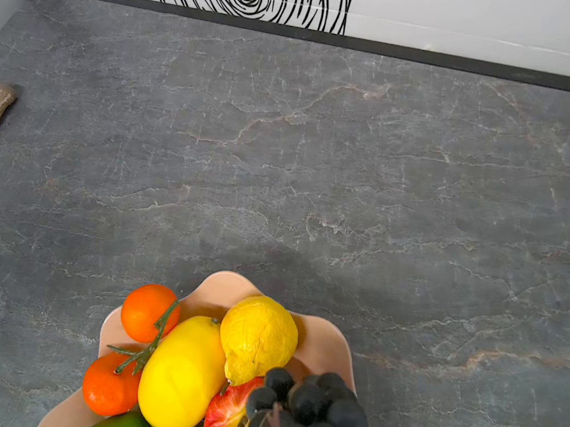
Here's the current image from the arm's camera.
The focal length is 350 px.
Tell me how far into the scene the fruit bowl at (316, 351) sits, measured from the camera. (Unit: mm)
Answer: The estimated depth of the fruit bowl at (316, 351) from the camera is 256 mm.
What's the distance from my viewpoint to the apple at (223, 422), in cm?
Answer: The apple at (223, 422) lies at roughly 22.9 cm from the camera.
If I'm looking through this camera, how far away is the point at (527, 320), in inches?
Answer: The distance from the camera to the point at (527, 320) is 11.9 in.
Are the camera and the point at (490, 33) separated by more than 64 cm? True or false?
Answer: false
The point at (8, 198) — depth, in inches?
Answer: The point at (8, 198) is at a depth of 17.0 in.
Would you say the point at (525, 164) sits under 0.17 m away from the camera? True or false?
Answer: false
